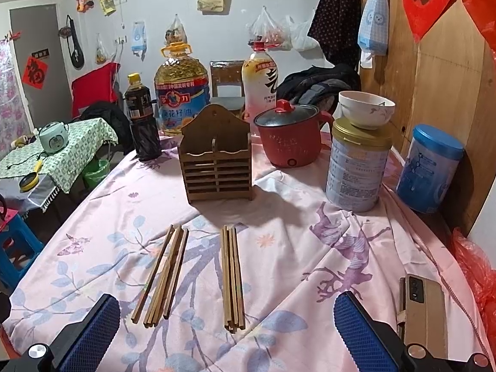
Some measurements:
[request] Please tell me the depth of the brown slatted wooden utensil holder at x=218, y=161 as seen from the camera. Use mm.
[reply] It's 521 millimetres away.
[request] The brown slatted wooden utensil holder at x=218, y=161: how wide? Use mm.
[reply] Roughly 142 millimetres.
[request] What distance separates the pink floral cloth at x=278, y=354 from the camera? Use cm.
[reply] I'd estimate 30.8 centimetres.
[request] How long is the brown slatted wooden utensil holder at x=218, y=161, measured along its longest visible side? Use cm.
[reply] Somewhere around 20.6 centimetres.
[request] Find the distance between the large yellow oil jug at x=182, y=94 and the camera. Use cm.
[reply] Approximately 71.0 centimetres.
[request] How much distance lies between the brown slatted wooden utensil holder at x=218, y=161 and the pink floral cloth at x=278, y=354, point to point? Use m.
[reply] It's about 0.372 metres.
